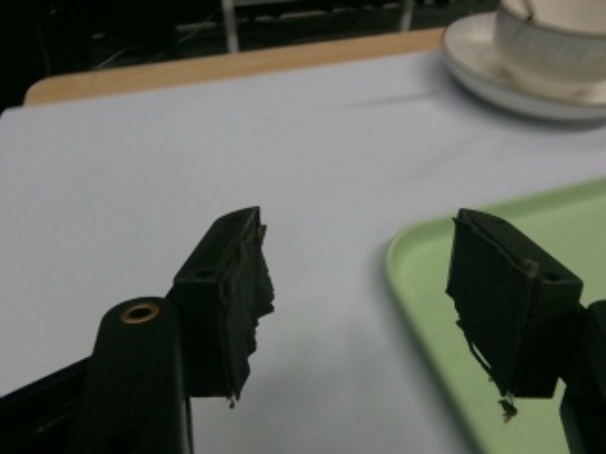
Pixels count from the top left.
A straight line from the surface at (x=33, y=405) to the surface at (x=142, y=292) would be 15.9 cm long.
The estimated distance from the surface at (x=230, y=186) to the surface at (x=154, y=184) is 5.1 cm.
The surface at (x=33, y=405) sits 6.5 cm from the camera.
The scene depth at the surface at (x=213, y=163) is 29.4 cm.
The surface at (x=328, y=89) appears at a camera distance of 36.5 cm.
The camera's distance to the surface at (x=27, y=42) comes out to 112.1 cm.
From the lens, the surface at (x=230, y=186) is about 27.6 cm away.
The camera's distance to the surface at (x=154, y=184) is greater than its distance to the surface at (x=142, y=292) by 6.0 cm.
